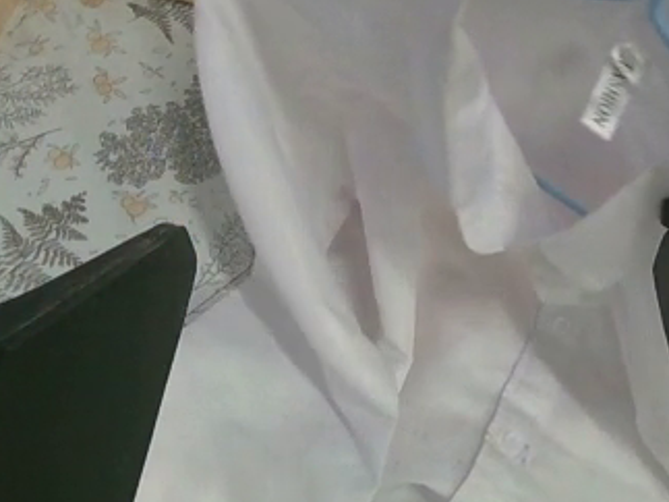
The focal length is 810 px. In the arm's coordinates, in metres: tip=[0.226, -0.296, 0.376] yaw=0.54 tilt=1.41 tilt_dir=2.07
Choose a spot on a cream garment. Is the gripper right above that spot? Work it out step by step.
Cream garment: at (433, 370)
Where the gripper would land: (296, 493)
Gap right in the image ≈ 0.066 m
Gap up in the image ≈ 0.056 m
Image right, in the arm's axes = (cos(yaw), sin(yaw)) = (cos(0.54), sin(0.54)) = (0.858, 0.514)
Image up, in the arm's axes = (-sin(yaw), cos(yaw)) = (-0.514, 0.858)
Move = gap right · image right + gap up · image up = 0.066 · (0.858, 0.514) + 0.056 · (-0.514, 0.858) = (0.028, 0.082) m
Goal = tip + move = (0.226, -0.296) + (0.028, 0.082) = (0.254, -0.214) m
Distance to move = √(0.028² + 0.082²) = 0.087 m
Lined up (within 0.02 m)? 0.087 ≥ 0.02, so no
